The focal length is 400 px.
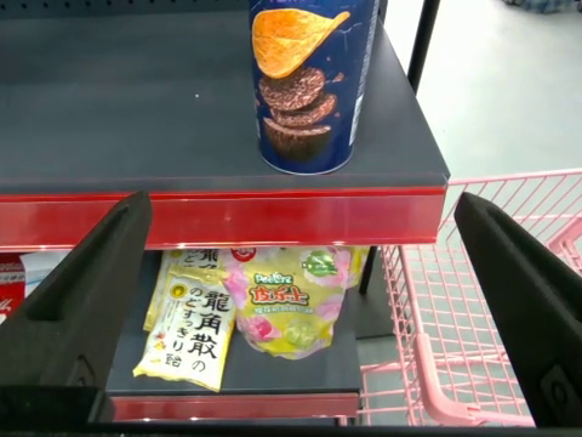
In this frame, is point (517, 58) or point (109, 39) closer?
point (109, 39)

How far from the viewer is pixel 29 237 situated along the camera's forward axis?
266 mm

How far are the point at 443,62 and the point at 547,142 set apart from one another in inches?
28.59

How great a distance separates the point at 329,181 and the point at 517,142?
75.12 inches

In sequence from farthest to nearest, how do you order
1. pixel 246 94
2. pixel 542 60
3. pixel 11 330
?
1. pixel 542 60
2. pixel 246 94
3. pixel 11 330

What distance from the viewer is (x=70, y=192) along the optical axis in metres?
0.26

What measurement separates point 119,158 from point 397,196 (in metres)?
0.19

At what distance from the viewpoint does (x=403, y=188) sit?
0.27 meters

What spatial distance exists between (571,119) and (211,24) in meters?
2.08

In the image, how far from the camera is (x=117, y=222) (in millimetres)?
103

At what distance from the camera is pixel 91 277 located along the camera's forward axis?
0.281ft

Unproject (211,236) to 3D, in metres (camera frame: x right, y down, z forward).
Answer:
(-0.054, 0.012, 0.270)

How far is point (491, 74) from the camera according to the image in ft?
7.26

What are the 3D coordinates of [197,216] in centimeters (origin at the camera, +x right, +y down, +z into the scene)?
(-6.3, -0.1, 26.4)

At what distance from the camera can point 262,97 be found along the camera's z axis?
0.24 m

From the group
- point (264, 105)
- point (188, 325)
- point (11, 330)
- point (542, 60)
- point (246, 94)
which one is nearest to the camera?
point (11, 330)

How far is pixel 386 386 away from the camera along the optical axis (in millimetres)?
1058

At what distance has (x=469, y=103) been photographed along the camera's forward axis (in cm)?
204.9

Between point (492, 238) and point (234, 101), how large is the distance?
26.5 cm

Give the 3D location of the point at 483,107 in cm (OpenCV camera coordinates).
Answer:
(93.3, -54.4, 203.6)

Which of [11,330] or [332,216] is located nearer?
[11,330]

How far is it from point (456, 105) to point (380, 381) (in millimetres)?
1508

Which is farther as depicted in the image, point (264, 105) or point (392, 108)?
point (392, 108)
